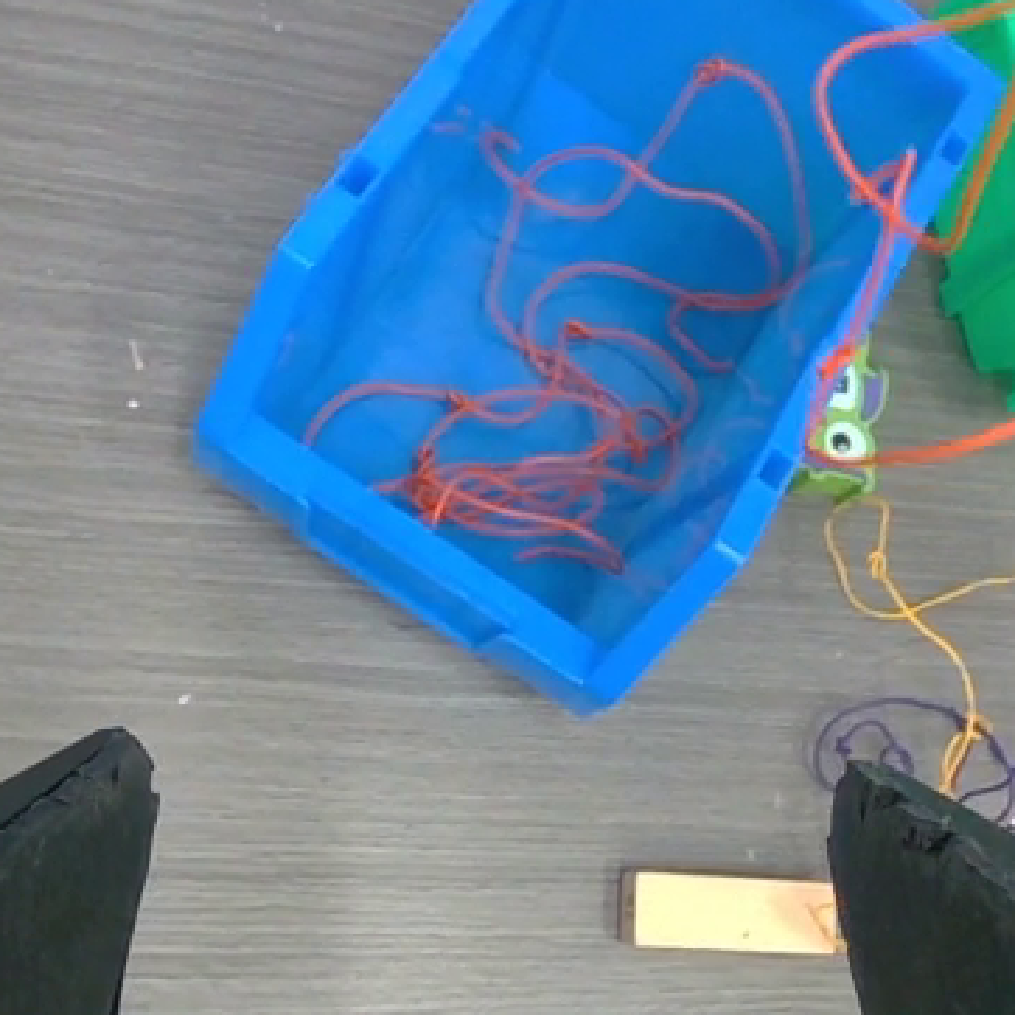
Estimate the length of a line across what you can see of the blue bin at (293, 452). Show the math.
Actual span ≈ 14.6 cm
Opposite edges: (370, 131), (817, 399)
Span in the image = √((817 - 370)² + (399 - 131)²) = 521 px
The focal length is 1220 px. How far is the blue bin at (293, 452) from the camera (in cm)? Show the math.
Distance from the camera = focal length · actual span / span in the image = 1220 · 14.6 / 521 = 34.2 cm
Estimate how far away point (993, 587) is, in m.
0.487
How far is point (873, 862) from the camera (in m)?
0.128
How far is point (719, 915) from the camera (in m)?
0.412
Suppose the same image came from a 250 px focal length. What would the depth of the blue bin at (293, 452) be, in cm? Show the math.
Distance from the camera = focal length · actual span / span in the image = 250 · 14.6 / 521 = 7.0 cm
